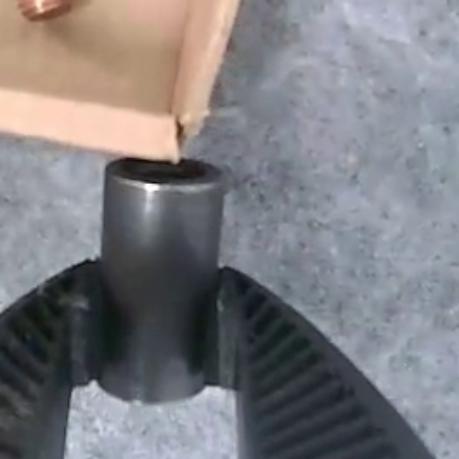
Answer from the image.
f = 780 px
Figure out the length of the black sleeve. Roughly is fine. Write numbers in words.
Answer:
Four centimetres
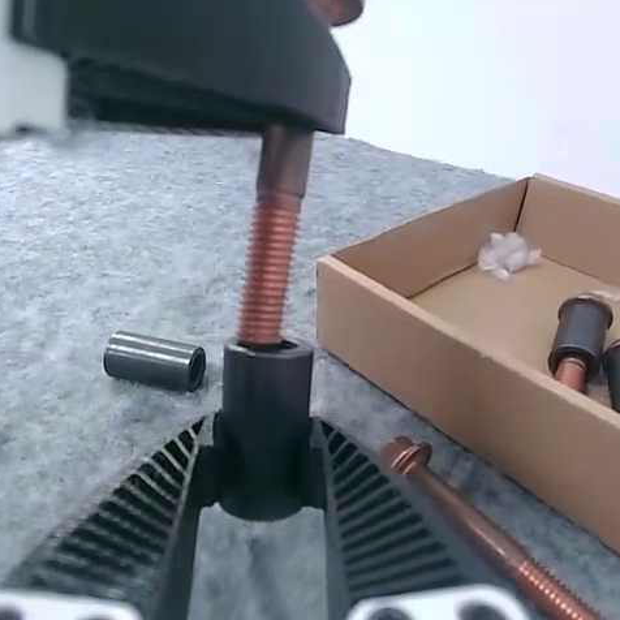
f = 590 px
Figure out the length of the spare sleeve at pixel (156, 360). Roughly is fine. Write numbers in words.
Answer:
Four centimetres
